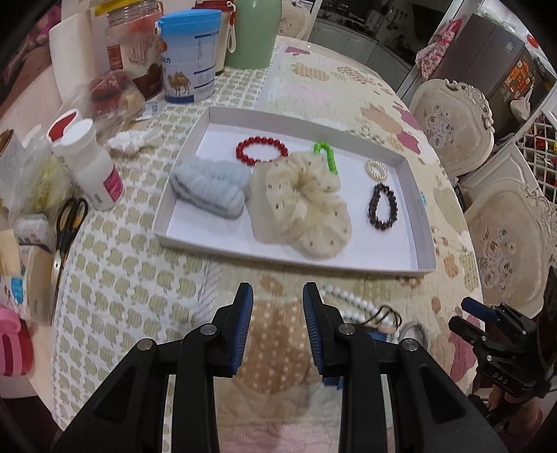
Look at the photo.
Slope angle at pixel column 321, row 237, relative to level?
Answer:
Approx. 24°.
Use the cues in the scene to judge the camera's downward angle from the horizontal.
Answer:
Approx. 61°.
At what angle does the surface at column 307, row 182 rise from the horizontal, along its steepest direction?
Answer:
Approx. 4°.
